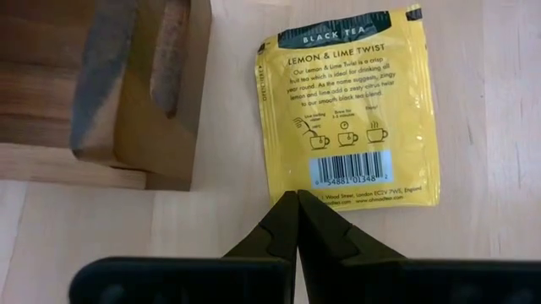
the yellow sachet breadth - 6.5 centimeters.
